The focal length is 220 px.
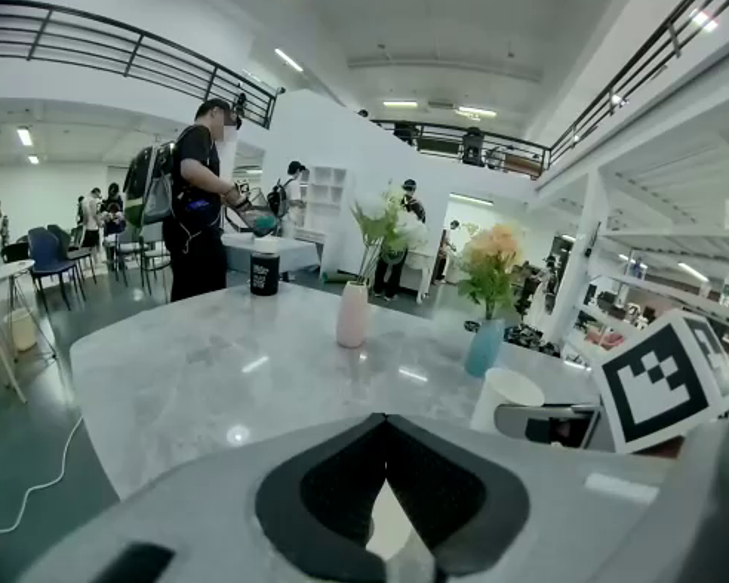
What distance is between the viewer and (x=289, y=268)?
157.5cm

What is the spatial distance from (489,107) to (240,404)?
6.791 meters

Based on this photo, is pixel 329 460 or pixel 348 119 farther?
pixel 348 119

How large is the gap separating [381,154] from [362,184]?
0.597 metres

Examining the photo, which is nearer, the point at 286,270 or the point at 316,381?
the point at 316,381

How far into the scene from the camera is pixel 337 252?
3.836 metres

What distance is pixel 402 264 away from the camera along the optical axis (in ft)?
10.288

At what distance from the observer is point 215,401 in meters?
0.248

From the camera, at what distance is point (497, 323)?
1.210ft

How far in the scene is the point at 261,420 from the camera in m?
0.237

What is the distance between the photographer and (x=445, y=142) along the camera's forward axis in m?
4.395

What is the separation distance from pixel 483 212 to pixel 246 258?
508.2 cm

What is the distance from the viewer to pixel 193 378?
276 mm

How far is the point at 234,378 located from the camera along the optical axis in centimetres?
29.8

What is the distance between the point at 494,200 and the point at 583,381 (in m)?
5.310

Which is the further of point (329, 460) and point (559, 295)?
point (559, 295)

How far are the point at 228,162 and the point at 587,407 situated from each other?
524.7 centimetres

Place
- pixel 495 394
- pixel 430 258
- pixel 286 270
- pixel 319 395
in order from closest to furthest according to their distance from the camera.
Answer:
pixel 495 394, pixel 319 395, pixel 286 270, pixel 430 258

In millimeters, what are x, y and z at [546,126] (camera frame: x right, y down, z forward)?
(3924, -3820, 3450)

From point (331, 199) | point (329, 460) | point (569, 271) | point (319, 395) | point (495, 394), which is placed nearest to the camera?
point (329, 460)

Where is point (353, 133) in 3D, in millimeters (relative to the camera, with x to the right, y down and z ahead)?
(-235, -2715, 3456)

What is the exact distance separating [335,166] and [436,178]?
1709 mm

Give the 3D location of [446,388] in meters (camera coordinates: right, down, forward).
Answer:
(0.140, 0.168, 0.348)
